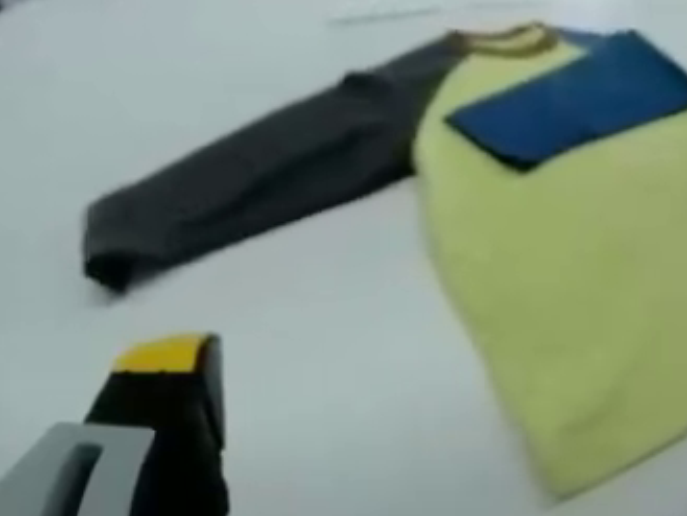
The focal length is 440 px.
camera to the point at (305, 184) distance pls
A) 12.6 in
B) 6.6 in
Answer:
A
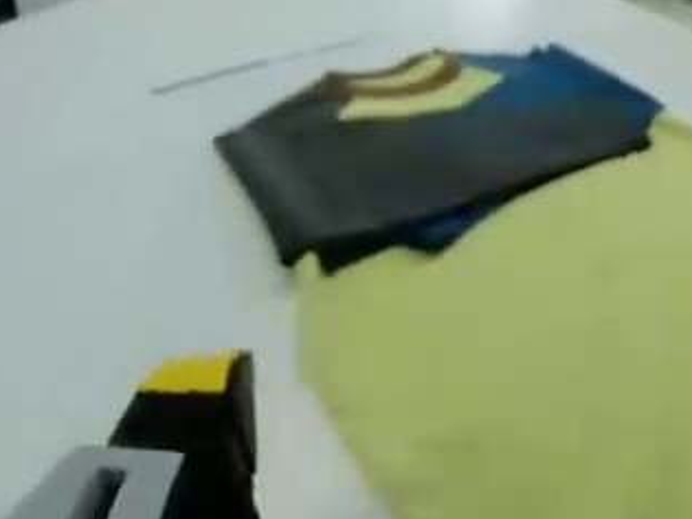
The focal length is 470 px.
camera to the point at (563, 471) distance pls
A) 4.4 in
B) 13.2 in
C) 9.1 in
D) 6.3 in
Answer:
D
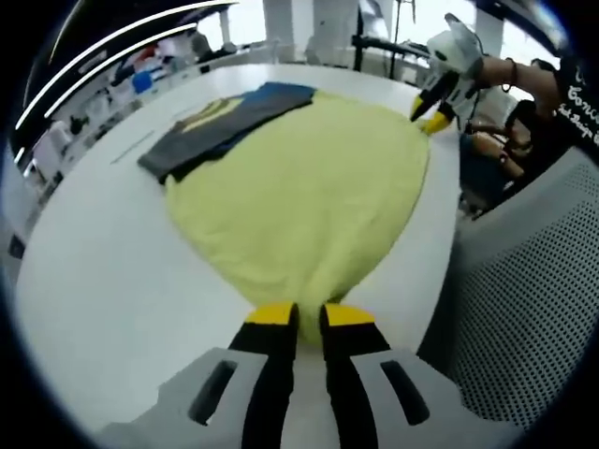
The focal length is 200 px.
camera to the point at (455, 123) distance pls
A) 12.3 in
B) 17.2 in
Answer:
A
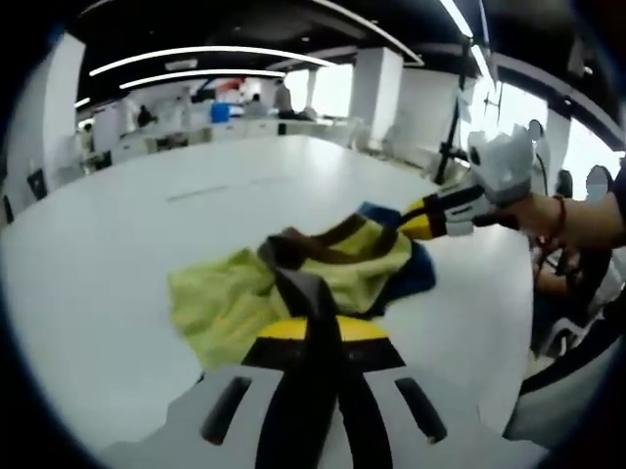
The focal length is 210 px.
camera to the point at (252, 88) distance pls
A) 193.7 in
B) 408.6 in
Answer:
A
